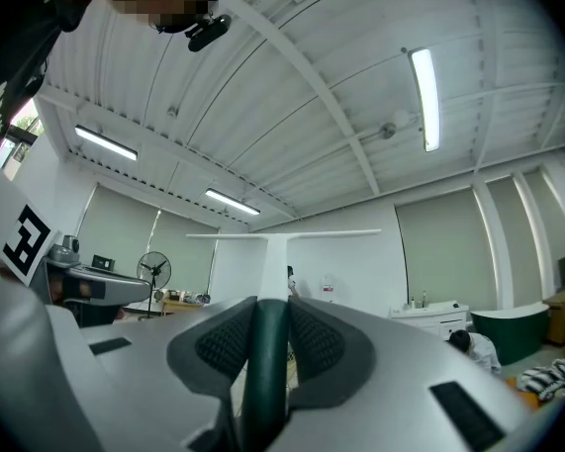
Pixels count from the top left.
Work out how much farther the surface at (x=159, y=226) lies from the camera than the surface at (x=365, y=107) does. Approximately 1.77 meters
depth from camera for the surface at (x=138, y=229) Approximately 2.56 meters
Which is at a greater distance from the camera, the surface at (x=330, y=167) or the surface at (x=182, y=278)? The surface at (x=182, y=278)
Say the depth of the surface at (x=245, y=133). Approximately 1.63 meters
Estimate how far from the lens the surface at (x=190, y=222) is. Approximately 3.56 meters
